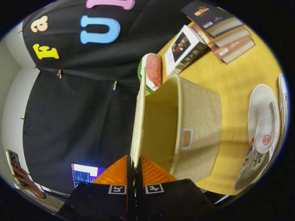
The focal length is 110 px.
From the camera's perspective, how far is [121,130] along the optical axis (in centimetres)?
109.3

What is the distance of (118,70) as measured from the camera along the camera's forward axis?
957mm

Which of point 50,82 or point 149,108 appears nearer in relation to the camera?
point 149,108

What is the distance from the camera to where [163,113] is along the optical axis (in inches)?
14.22

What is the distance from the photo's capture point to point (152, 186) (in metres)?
0.065

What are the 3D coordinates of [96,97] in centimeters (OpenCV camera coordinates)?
(-54.4, -16.2, 106.3)

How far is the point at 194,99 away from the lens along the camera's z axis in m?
0.187

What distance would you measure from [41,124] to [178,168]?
1358 millimetres

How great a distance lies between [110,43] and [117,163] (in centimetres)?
84.4

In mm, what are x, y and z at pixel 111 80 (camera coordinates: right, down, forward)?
(-398, -397, 1131)

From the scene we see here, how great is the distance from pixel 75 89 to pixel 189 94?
1204mm

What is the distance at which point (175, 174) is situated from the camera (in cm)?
14.9

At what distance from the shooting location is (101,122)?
1036mm

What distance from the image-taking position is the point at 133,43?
0.625 metres

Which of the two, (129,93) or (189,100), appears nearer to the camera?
(189,100)

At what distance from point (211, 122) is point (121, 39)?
2.515ft
